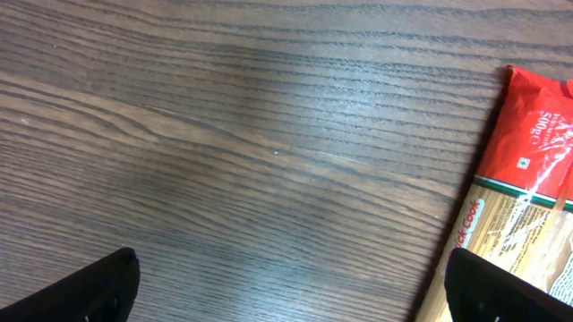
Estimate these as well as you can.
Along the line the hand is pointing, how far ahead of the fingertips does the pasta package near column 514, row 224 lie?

6.2cm.

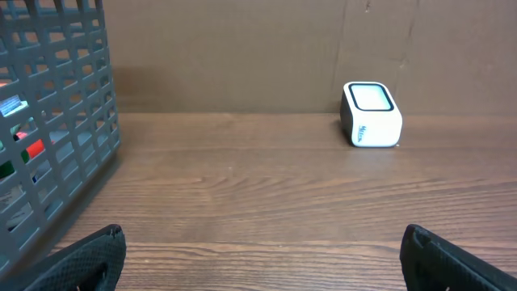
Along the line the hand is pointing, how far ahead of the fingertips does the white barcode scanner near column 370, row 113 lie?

37.5cm.

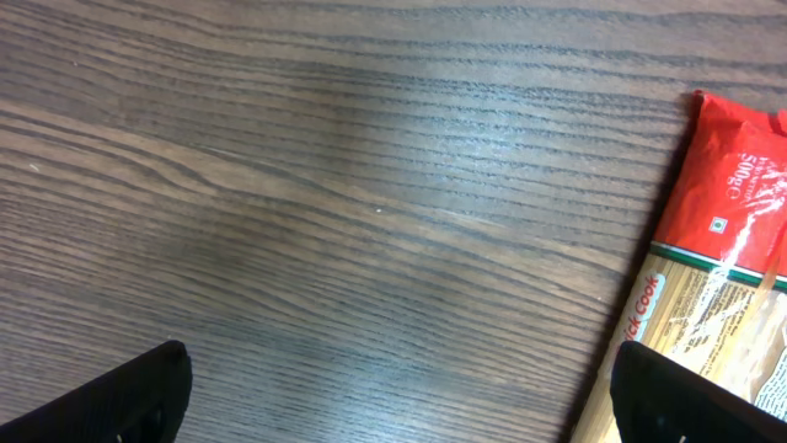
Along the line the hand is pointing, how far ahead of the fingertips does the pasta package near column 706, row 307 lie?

6.3cm.

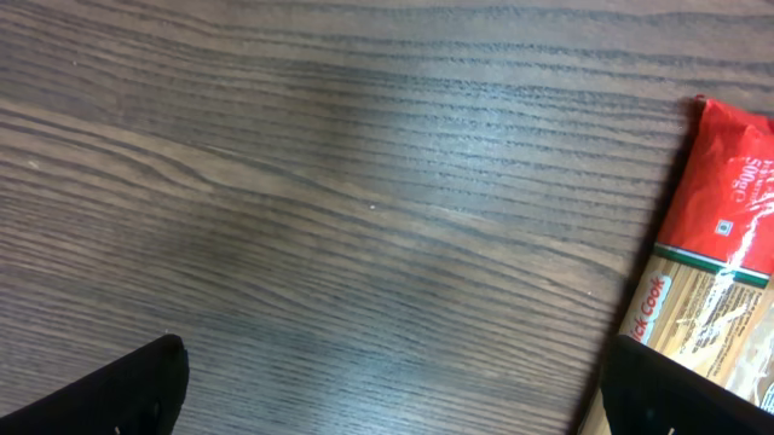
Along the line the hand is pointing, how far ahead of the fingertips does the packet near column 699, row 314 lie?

6.1cm.

